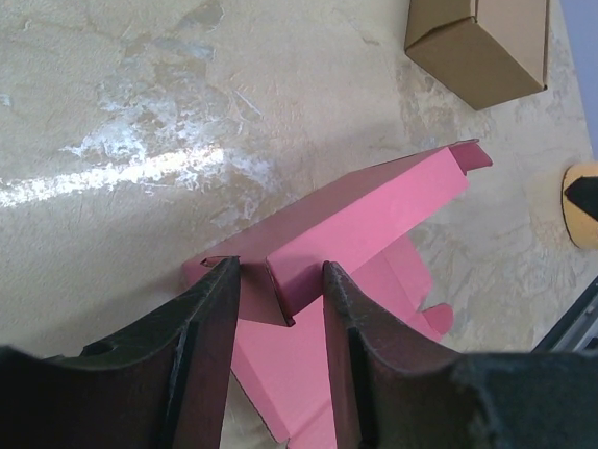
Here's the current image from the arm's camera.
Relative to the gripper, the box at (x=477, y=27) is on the right.
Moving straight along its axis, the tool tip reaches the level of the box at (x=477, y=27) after 7.7 in.
